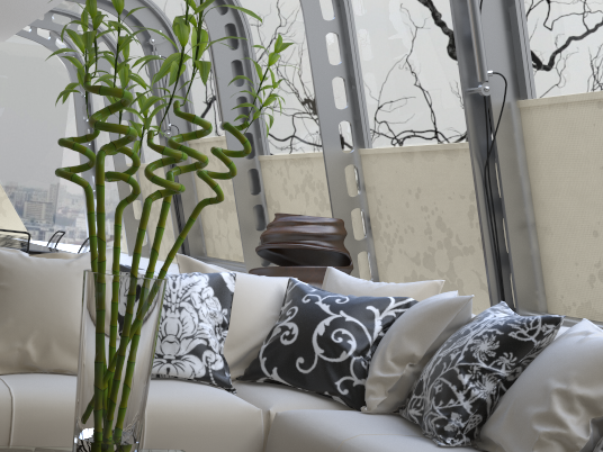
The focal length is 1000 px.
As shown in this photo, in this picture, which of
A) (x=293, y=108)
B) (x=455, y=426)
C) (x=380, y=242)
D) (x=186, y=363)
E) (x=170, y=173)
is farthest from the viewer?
(x=293, y=108)

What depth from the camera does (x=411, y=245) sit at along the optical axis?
6403 millimetres

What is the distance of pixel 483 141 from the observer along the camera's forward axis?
17.5ft

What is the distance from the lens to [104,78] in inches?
104

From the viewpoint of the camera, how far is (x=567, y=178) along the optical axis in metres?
5.08

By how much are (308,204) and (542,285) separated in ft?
7.98

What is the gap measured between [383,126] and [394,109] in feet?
0.60

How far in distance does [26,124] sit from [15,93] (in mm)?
401

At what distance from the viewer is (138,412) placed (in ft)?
7.64

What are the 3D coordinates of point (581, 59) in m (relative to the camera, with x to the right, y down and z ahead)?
(1.33, -0.81, 4.94)

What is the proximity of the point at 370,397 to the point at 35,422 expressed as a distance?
1177 mm

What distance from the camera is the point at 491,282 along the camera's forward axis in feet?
17.6

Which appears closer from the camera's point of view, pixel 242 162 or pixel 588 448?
pixel 588 448

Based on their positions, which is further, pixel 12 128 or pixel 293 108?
pixel 12 128

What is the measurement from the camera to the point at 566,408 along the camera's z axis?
9.44 ft

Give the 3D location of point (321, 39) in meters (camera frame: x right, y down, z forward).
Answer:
(0.13, -1.23, 6.60)

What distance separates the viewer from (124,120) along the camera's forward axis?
11.1m

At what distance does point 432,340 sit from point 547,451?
0.82 metres

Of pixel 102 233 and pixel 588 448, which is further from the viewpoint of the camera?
pixel 588 448

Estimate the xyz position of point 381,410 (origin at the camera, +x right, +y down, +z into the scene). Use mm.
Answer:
(279, 650, 3583)

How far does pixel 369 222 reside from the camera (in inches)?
269

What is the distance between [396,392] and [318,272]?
2.06m

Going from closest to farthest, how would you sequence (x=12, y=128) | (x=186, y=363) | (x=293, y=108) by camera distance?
(x=186, y=363)
(x=293, y=108)
(x=12, y=128)
